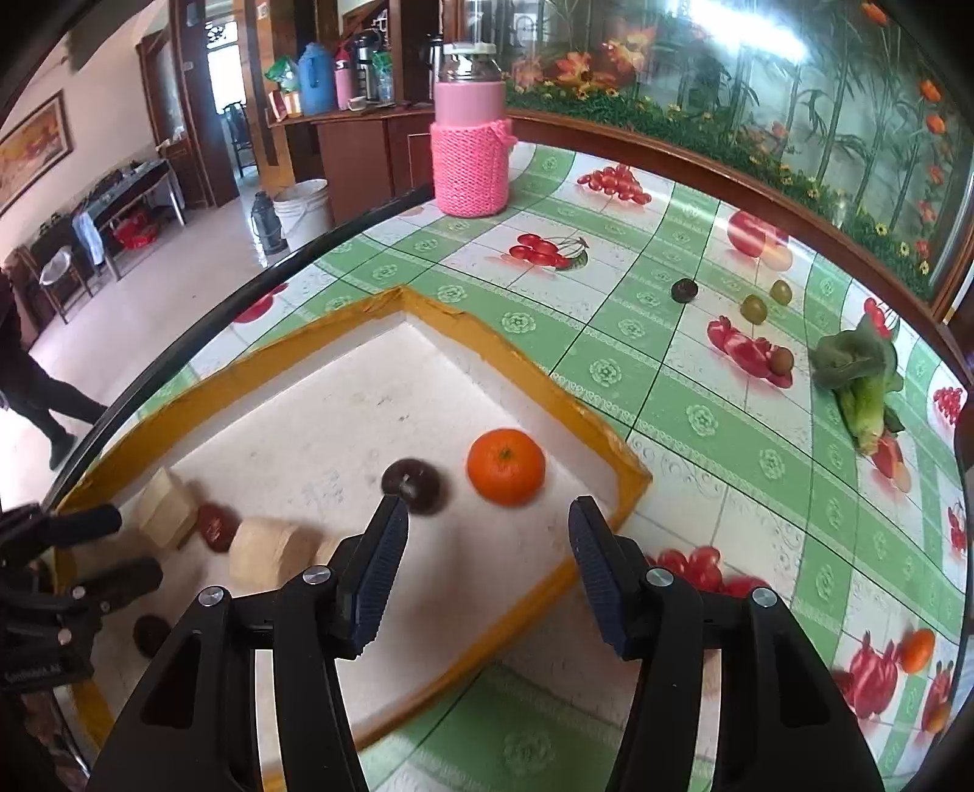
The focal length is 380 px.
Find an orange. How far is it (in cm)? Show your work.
Pixel: (505, 463)
Endpoints: (477, 438), (534, 495)
Apparent size = √((534 − 477)² + (495 − 438)²) = 81 px
Real size ≈ 3.5 cm
Distance = focal length × real size / apparent size = 380 × 3.5 / 81 = 16.4 cm
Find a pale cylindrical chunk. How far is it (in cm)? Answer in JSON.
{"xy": [268, 551], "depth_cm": 12.4}
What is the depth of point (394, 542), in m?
0.10
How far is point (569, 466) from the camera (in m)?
0.17
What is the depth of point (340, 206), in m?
1.40
